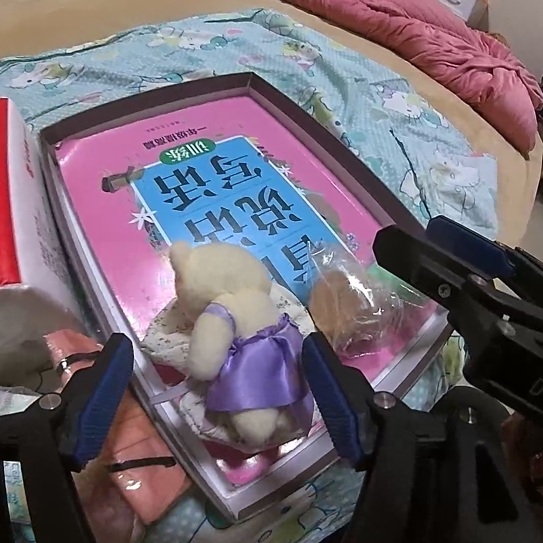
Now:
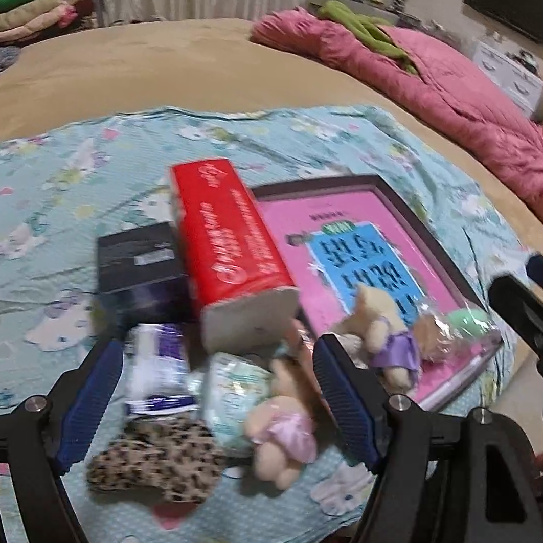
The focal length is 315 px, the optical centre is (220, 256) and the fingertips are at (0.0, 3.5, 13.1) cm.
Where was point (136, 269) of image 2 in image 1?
out of view
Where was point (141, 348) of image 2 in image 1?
out of view
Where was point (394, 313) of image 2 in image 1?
[255, 286]
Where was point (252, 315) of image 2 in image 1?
out of view
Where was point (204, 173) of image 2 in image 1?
out of view
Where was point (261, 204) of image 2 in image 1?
[60, 146]
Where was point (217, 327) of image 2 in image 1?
out of view
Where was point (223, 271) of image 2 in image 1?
out of view
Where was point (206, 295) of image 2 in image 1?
out of view
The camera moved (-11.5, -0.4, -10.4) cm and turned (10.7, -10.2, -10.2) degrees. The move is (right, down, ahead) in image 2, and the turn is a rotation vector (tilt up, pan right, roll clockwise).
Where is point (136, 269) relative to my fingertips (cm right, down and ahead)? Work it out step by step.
Same point in image 1: out of view, so can't triangulate
Estimated depth ≈ 24.8 cm
Right of the camera = (x − centre x) × depth / focal length = (136 − 220) × 24.8 / 315 = -6.6 cm
Down from the camera = (y − centre y) × depth / focal length = (269 − 256) × 24.8 / 315 = 1.0 cm
From the fingertips = (right, down, depth) − fingertips = (-6.6, 1.0, 24.8) − (0.0, 3.5, 13.1) = (-6.6, -2.5, 11.7) cm
Would the fingertips close on that exact spot? no
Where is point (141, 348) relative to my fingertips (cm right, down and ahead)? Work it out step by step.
Same point in image 1: out of view, so can't triangulate
Estimated depth ≈ 22.4 cm
Right of the camera ≈ -5.9 cm
Down from the camera ≈ 6.9 cm
From the fingertips = (right, down, depth) − fingertips = (-5.9, 6.9, 22.4) − (0.0, 3.5, 13.1) = (-5.9, 3.4, 9.3) cm
Would the fingertips close on that exact spot? no
